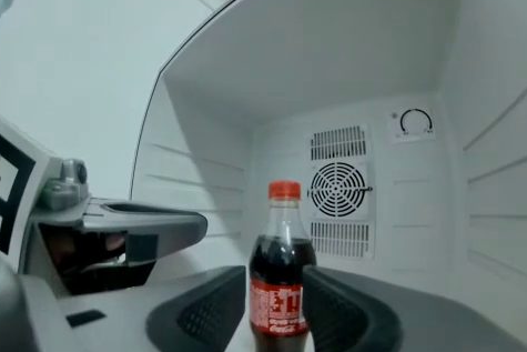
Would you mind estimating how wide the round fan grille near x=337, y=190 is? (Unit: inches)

about 3.2 inches

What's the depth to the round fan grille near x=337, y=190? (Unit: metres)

about 0.236 metres

